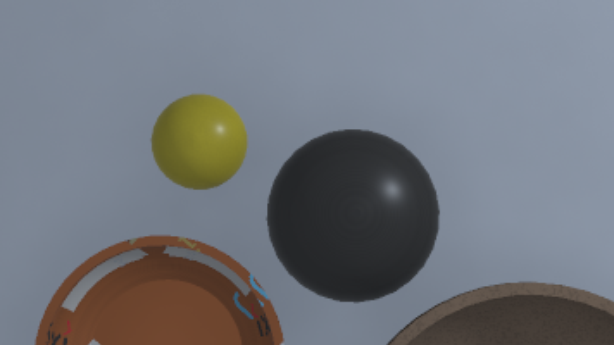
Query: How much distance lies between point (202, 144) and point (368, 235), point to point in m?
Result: 0.086
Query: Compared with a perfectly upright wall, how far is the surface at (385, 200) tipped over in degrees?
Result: 69
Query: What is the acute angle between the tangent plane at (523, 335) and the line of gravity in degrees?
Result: 45
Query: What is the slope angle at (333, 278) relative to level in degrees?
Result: 50
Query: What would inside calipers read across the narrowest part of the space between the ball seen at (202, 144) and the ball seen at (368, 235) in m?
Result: 0.019
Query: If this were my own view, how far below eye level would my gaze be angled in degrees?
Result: 87
